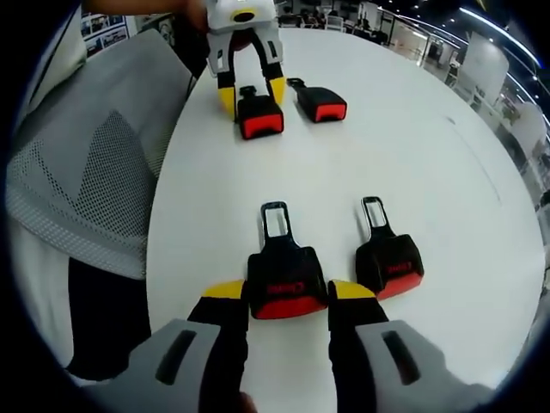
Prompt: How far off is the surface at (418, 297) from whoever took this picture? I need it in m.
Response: 0.122 m

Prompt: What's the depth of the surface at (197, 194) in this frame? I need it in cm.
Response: 17.5 cm

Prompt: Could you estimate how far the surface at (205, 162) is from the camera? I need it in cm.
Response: 19.8 cm

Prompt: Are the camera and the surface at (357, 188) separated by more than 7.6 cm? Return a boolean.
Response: true

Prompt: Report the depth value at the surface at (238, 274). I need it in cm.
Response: 13.8 cm

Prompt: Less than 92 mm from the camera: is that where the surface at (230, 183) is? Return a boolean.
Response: false

